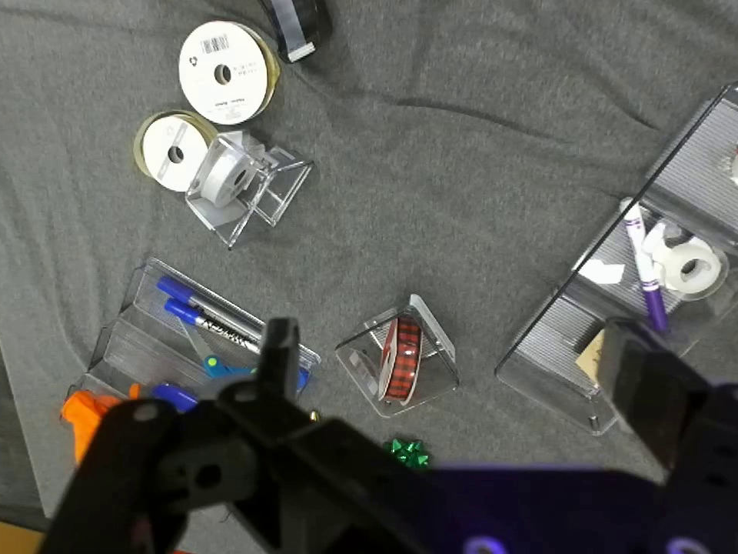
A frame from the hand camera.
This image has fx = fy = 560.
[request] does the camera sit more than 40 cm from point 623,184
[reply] yes
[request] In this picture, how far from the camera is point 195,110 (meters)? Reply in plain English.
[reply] The camera is separated from point 195,110 by 0.624 m.
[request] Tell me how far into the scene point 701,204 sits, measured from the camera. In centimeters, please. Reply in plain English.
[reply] From where the picture was taken, point 701,204 is about 54.7 cm away.
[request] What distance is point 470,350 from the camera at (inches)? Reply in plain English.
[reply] From where the picture was taken, point 470,350 is about 26.0 in away.
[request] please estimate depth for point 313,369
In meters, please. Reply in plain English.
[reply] Point 313,369 sits 0.719 m from the camera.
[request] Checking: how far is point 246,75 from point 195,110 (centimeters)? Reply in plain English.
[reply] The Euclidean distance from point 246,75 to point 195,110 measures 8.5 cm.
